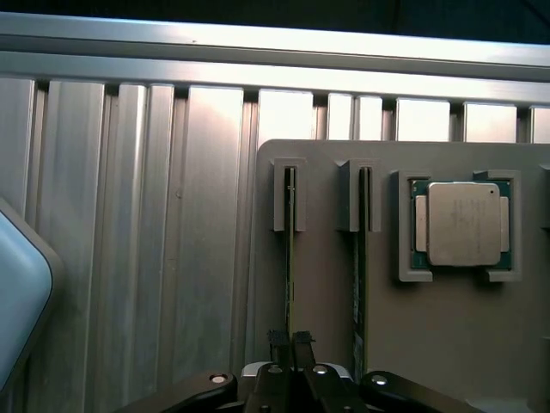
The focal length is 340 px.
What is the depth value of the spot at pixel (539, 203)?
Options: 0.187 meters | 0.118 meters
0.187 meters
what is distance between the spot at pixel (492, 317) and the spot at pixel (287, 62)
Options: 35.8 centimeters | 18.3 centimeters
18.3 centimeters
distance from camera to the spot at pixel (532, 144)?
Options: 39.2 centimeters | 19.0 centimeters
19.0 centimeters
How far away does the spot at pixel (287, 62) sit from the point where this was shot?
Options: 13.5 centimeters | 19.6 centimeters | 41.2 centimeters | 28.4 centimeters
19.6 centimeters
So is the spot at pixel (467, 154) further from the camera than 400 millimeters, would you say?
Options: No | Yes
No
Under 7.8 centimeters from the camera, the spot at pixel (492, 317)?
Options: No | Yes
No
